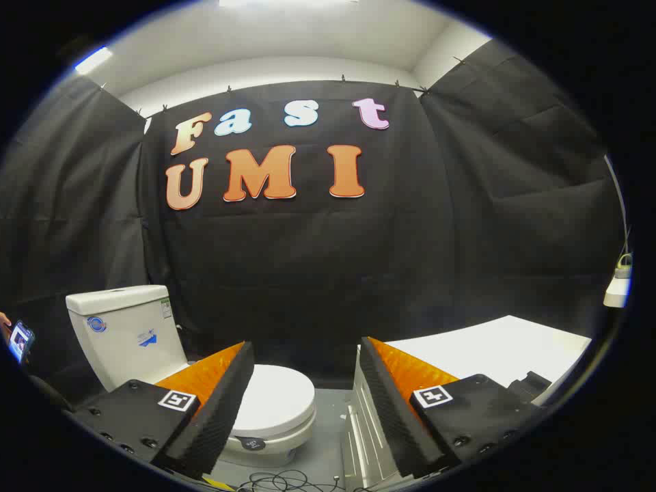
| depth to the spot at pixel (383, 221) | 42.8 inches |
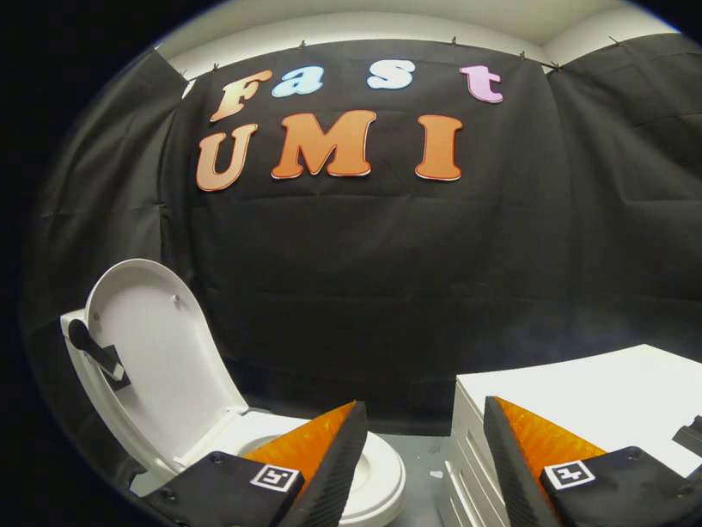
| depth to the spot at pixel (387, 252) | 41.1 inches |
